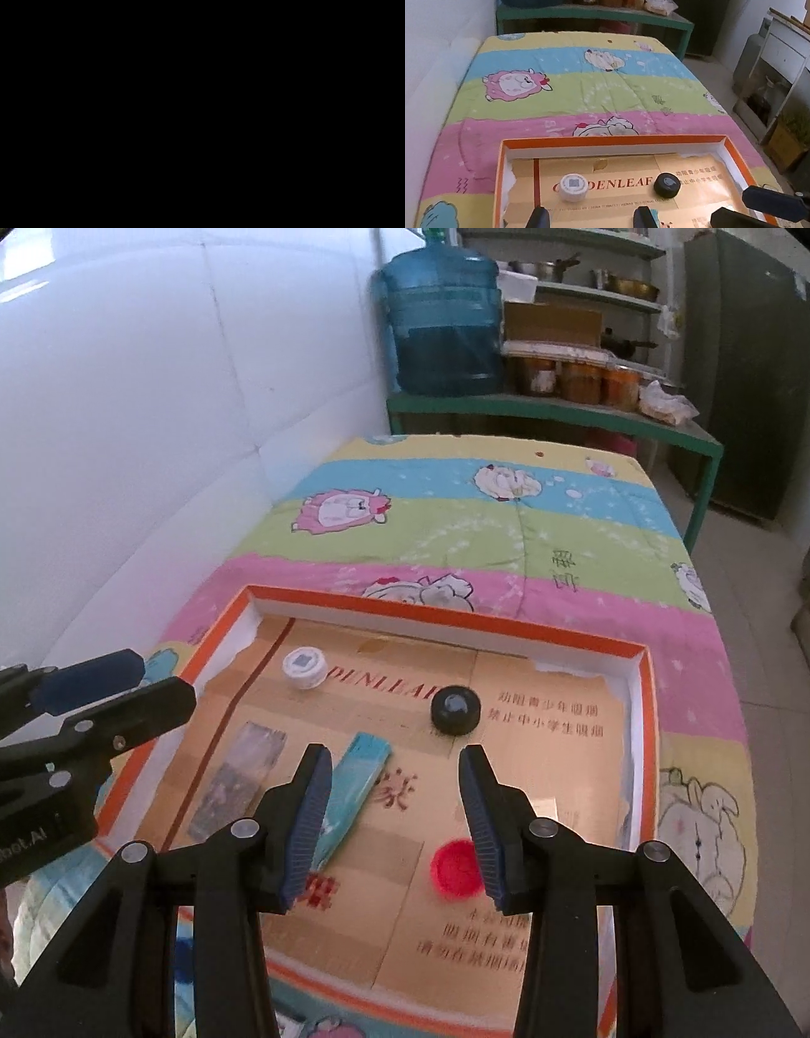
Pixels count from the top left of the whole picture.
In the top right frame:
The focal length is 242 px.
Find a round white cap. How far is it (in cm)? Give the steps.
Pixel: (573, 186)
Edge pixels: (559, 187), (588, 187)
Size in the image = 588 - 559 = 29 px
Real size: about 2.9 cm
Distance from the camera = focal length * real size / size in the image = 242 * 2.9 / 29 = 24.2 cm
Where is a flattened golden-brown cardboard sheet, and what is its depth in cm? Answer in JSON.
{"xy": [694, 202], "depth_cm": 25.7}
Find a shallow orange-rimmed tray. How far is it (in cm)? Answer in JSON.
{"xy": [615, 140], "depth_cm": 28.0}
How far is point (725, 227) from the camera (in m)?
0.132
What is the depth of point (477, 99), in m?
0.351
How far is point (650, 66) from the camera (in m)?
0.507
